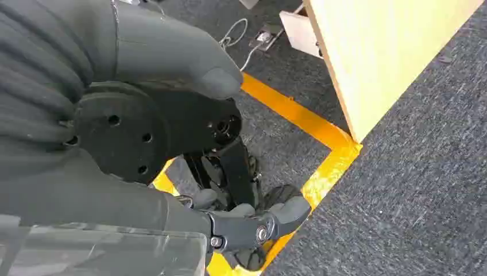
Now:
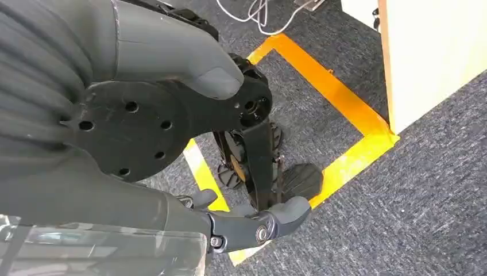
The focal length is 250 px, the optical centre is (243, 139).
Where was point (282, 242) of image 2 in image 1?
[275, 270]
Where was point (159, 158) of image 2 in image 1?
[142, 173]
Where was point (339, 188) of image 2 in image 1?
[319, 203]
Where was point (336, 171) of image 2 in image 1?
[313, 187]
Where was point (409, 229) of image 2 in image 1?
[390, 228]
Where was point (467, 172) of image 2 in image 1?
[426, 165]
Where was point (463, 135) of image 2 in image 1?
[414, 134]
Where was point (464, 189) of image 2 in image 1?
[427, 180]
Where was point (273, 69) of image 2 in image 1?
[239, 104]
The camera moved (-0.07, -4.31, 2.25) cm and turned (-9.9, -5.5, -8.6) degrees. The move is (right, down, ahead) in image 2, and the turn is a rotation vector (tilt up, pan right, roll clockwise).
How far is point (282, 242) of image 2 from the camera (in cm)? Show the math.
Match in image 1: (275, 270)
Lens distortion: small
Corrected for the turn = (275, 270) rotated by (9.9, 5.5, 8.6) degrees = (281, 225)
Disparity in y = 225 - 242 = -17 px
Pixels from centre = 225 - 139 = 86 px
Depth = (focal length * move down - pixels from centre * move ahead) / disparity = (250 * (-4.31) - 86 * 2.25) / (-17) = (-1077.5 - 193.5) / (-17) = -1271 / (-17) = 74.8 cm
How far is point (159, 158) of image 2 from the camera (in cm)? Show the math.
Match in image 1: (142, 173)
Lens distortion: small
Corrected for the turn = (142, 173) rotated by (9.9, 5.5, 8.6) degrees = (169, 116)
Disparity in y = 116 - 158 = -42 px
Pixels from centre = 116 - 139 = -23 px
Depth = (focal length * move down - pixels from centre * move ahead) / disparity = (250 * (-4.31) - (-23) * 2.25) / (-42) = (-1077.5 - (-51.75)) / (-42) = -1025.75 / (-42) = 24.4 cm
